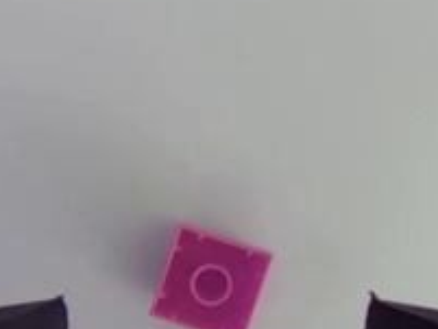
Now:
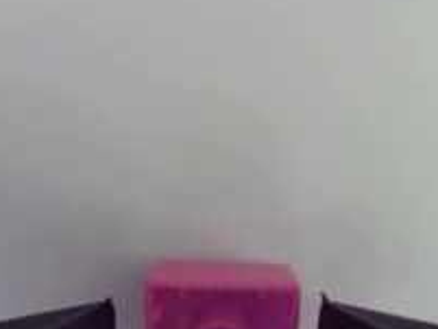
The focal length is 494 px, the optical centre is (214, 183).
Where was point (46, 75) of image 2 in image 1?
[144, 78]
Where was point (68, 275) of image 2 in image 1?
[115, 216]
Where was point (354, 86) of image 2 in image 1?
[343, 147]
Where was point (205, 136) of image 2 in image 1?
[238, 151]
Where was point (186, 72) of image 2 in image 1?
[237, 106]
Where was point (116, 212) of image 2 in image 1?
[163, 183]
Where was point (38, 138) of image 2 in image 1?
[125, 118]
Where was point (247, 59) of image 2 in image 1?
[279, 110]
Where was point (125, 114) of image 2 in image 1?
[190, 121]
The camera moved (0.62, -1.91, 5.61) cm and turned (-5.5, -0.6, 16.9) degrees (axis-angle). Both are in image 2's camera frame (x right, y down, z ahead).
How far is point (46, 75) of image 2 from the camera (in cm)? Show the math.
Same point in image 1: (144, 78)
Lens distortion: too large to triangulate
Depth by eye ~ 12.0 cm
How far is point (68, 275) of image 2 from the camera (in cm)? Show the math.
Same point in image 1: (115, 216)
Lens distortion: too large to triangulate
Depth by eye ~ 12.4 cm
